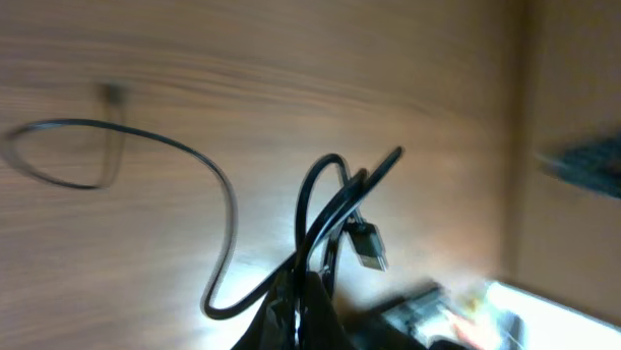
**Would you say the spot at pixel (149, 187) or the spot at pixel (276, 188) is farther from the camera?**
The spot at pixel (276, 188), I'd say.

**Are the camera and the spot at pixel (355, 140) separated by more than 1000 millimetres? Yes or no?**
No

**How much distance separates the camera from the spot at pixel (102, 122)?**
Looks like 280 millimetres.

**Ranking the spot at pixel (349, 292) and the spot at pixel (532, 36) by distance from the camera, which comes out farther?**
That's the spot at pixel (532, 36).

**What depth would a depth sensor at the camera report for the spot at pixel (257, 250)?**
It's about 392 millimetres away.

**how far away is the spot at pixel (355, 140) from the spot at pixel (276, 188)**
Around 139 millimetres, point to point.

